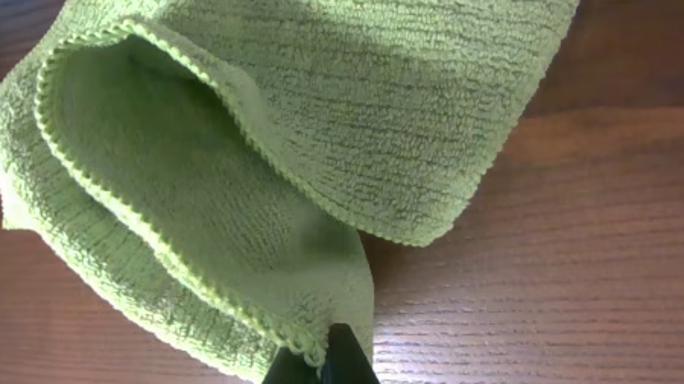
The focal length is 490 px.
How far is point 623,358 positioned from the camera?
0.542 feet

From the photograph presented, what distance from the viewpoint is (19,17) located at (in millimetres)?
239

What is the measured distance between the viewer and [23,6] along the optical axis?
23.8 cm

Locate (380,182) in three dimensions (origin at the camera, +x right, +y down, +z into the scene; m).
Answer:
(0.012, -0.003, 0.160)

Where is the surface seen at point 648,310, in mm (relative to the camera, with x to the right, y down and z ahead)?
(97, 38, 162)

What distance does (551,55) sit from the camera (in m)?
0.156

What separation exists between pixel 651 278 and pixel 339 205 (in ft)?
0.332

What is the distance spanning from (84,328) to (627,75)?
25.5 cm

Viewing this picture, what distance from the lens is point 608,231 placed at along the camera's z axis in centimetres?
16.4

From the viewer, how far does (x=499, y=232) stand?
0.573ft

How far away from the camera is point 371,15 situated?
160 millimetres

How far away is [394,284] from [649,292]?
0.082 metres

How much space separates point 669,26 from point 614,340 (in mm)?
100

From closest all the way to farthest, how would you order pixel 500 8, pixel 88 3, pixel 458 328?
pixel 500 8 → pixel 458 328 → pixel 88 3

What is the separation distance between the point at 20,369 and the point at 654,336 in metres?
0.293

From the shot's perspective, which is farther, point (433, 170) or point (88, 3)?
point (88, 3)

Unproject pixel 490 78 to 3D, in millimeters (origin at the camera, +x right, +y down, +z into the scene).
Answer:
(46, -36, 157)

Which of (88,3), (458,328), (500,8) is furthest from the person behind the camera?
(88,3)

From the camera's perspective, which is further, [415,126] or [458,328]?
[458,328]

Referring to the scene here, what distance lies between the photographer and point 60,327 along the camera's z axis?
9.62 inches

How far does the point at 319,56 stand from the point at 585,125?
0.090 m

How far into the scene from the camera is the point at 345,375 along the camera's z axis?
74 mm

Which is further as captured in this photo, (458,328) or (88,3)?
(88,3)
